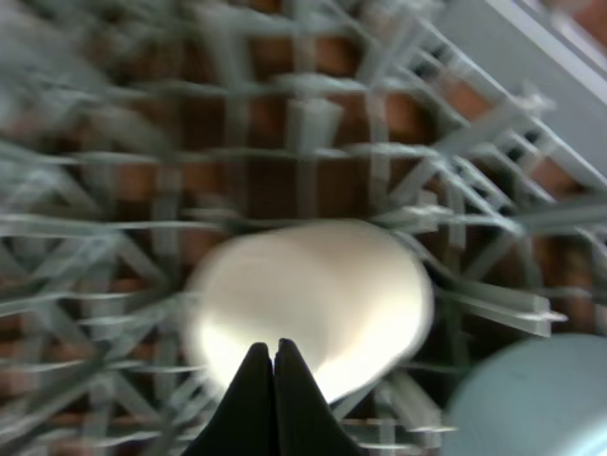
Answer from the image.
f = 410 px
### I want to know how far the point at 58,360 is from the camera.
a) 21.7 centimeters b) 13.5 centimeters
a

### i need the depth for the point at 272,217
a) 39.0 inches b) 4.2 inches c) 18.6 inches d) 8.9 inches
d

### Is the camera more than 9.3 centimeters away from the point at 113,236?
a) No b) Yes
b

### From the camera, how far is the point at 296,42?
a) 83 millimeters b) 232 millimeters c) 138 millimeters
b

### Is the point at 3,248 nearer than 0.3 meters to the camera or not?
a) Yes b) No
a

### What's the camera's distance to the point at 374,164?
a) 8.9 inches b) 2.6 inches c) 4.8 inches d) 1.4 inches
a

